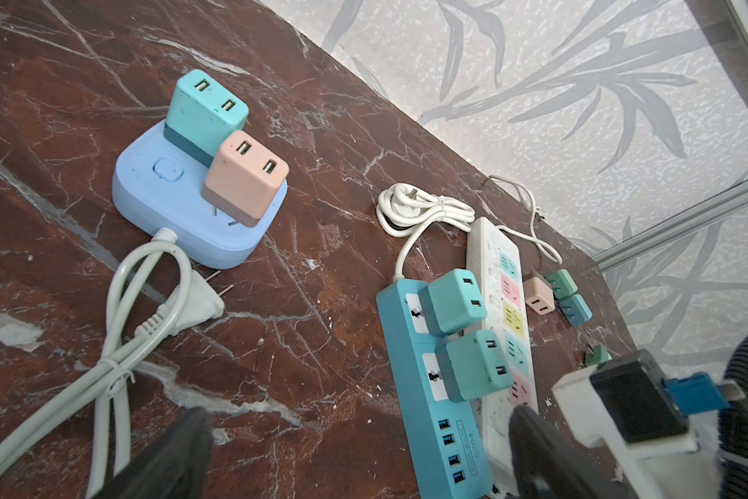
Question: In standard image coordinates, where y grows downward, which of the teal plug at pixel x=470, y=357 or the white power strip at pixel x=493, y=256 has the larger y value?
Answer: the teal plug

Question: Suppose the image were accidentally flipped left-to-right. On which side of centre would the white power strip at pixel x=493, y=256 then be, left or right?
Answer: left

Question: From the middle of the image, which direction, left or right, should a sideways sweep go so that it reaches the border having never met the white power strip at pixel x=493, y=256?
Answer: left

